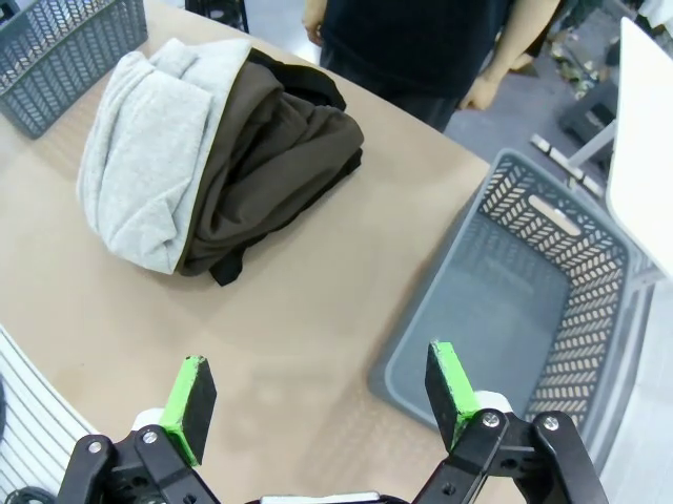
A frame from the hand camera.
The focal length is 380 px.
Q: What's the depth of the point at [276, 483] in this frame?
A: 36.3 centimetres
Q: Work out how much farther the point at [607, 29] lies from the camera than the point at [52, 312] does.
A: 206.3 centimetres
Q: how far behind the point at [232, 438], depth-wise, is the point at [307, 56]?
A: 136.2 centimetres
Q: Of the point at [535, 66] and the point at [383, 393], which has the smaller depth?
A: the point at [383, 393]
Q: What distance separates the point at [307, 56] from the point at [607, 29]?
A: 300.8 centimetres
Q: What distance separates the point at [535, 66] from the point at [276, 483]?
A: 259.9 centimetres
